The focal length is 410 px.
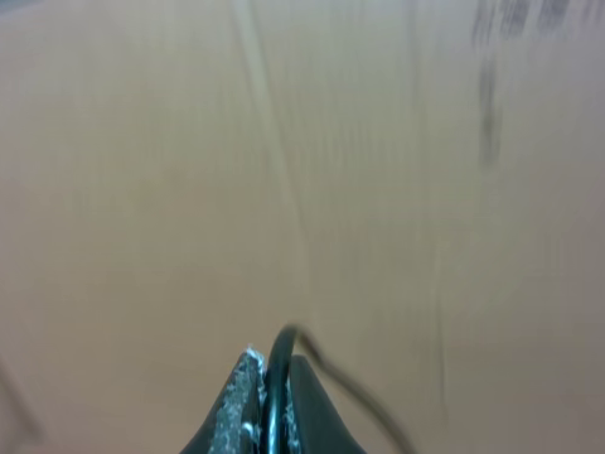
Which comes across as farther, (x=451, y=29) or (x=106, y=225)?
(x=106, y=225)

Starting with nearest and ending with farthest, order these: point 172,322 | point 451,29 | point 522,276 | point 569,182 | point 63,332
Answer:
point 451,29 < point 569,182 < point 522,276 < point 172,322 < point 63,332

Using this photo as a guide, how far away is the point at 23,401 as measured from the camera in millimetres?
818

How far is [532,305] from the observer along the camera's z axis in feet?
1.307

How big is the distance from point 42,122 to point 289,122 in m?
0.317

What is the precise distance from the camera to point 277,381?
77 mm

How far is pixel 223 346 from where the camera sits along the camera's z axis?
552mm

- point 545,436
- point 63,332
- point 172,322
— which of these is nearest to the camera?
point 545,436

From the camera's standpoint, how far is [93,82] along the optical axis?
0.426 meters

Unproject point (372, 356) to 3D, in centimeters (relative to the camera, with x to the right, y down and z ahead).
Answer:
(8.2, 15.2, 48.6)

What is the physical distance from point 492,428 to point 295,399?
0.510 m

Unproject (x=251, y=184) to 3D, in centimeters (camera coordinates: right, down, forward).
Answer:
(-5.4, -4.4, 42.7)

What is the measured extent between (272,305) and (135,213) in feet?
0.668

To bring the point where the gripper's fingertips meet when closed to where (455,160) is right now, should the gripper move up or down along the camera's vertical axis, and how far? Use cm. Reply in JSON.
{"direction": "up", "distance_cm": 9.1}

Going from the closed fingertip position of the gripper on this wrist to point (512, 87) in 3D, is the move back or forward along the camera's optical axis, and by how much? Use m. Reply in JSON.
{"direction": "forward", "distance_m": 0.218}

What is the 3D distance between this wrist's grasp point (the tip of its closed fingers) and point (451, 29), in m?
0.298

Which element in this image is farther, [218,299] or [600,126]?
[218,299]

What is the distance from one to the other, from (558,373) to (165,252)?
456 millimetres

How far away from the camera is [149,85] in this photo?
1.335ft

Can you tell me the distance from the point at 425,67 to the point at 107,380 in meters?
0.678

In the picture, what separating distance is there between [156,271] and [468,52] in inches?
16.82

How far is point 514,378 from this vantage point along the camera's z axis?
0.443m

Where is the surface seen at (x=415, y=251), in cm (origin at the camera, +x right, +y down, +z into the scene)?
(11.1, 2.4, 40.8)

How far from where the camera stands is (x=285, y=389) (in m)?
0.076

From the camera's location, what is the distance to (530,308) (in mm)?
401

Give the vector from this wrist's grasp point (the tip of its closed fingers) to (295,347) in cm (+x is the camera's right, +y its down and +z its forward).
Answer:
(-0.5, 11.7, 41.9)

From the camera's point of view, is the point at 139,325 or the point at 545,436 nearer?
the point at 545,436
